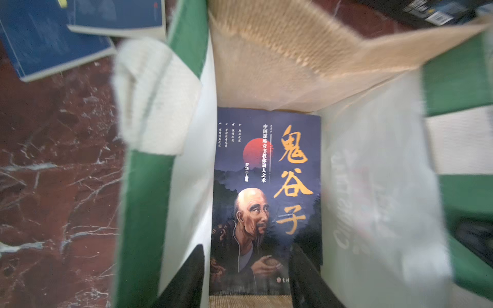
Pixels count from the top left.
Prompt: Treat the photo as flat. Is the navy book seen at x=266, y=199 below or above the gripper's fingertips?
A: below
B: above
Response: B

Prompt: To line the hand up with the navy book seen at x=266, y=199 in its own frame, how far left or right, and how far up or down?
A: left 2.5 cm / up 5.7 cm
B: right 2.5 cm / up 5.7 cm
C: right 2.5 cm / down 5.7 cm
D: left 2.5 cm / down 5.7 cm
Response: C

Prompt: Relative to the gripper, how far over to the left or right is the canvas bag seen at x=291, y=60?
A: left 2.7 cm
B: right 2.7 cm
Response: B

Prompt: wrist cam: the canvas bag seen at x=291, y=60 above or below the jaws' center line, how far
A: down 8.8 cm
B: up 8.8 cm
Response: B

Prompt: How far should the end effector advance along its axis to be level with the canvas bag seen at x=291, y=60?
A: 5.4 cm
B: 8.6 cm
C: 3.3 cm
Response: A

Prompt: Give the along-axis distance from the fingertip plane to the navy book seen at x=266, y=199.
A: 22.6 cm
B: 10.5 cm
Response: B

